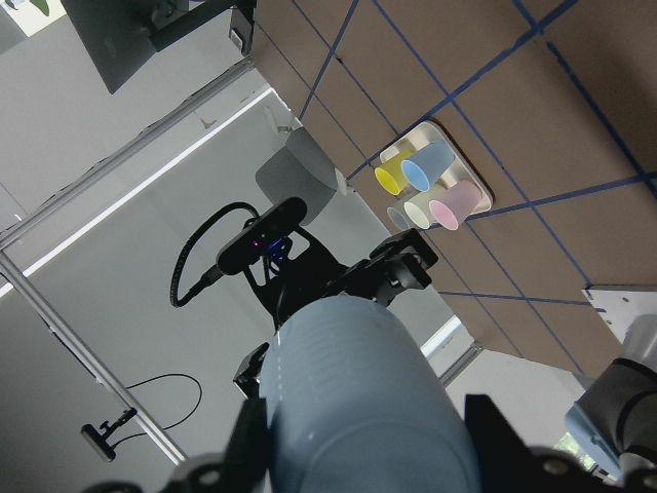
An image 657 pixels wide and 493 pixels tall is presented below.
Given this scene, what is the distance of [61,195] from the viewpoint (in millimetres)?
1343

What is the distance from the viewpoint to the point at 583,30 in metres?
0.55

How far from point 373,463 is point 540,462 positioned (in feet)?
0.14

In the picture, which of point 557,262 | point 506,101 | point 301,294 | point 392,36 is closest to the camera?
point 301,294

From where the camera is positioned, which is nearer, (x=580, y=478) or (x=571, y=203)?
(x=580, y=478)

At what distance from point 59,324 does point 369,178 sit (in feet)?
3.10

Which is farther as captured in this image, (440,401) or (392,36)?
(392,36)

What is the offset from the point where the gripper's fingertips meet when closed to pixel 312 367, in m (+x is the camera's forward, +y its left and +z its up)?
(0.001, 0.018, 0.017)

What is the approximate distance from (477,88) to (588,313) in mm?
512

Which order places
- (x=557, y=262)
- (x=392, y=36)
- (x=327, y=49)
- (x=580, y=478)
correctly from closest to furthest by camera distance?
1. (x=580, y=478)
2. (x=392, y=36)
3. (x=557, y=262)
4. (x=327, y=49)

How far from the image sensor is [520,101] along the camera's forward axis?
0.71 metres

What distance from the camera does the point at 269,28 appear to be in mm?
1216

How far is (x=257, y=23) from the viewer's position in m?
1.26

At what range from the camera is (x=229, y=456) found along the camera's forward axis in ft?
0.38

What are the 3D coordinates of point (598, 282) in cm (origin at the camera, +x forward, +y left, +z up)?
(85.7, -48.2, -6.5)

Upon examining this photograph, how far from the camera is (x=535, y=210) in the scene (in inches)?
33.88

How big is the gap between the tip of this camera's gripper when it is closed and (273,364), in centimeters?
4.4

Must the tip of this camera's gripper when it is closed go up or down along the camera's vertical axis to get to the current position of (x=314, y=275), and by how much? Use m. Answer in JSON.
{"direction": "up", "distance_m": 0.036}

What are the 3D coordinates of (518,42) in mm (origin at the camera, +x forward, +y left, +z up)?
(635, -251, 272)

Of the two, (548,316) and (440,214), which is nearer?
(440,214)

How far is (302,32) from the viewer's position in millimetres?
1093

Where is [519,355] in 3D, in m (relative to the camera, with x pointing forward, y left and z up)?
(1.400, -0.555, -0.321)

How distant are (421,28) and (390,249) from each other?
0.58m

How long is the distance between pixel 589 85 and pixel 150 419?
131.1 centimetres

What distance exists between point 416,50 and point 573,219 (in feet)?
1.27

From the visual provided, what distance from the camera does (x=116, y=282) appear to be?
244.7 cm

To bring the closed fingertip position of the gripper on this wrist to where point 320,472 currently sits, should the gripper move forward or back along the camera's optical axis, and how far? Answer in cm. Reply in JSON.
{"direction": "back", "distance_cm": 3.0}
